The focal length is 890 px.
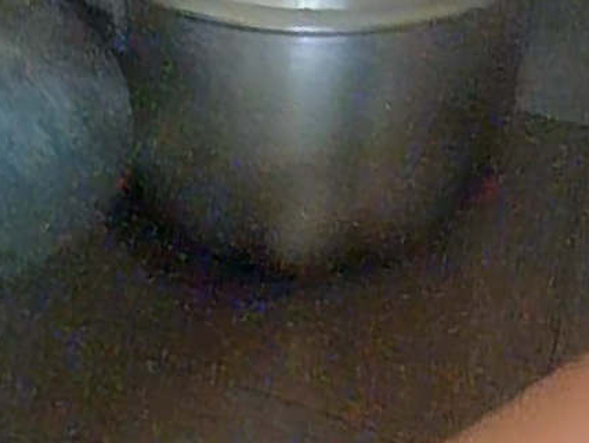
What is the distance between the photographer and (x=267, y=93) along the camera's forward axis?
25.89 inches

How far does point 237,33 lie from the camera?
61.7 centimetres

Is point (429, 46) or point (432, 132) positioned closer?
point (429, 46)

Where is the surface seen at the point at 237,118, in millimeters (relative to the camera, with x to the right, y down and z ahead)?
(-43, -79, 680)

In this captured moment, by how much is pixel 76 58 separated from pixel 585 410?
422 mm

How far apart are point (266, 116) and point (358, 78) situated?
3.28 inches

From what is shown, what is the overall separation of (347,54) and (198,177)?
17.3 centimetres

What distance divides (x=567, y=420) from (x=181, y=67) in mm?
384

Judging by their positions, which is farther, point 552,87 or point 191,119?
point 191,119

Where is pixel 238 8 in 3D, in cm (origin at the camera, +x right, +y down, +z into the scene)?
(-3.8, -14.5, 60.5)

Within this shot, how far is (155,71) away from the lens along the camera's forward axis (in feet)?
2.16

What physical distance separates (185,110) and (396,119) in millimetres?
159

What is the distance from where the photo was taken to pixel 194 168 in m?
0.71

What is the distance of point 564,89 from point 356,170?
0.18m

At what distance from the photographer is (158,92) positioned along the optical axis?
0.67 metres

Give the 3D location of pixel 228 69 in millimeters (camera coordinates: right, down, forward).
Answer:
(-48, -110, 646)

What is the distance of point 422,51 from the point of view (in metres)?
0.60

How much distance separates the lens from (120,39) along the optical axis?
0.67m

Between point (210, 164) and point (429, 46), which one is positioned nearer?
point (429, 46)

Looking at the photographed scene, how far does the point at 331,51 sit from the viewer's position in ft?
2.02

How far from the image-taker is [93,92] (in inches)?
25.96
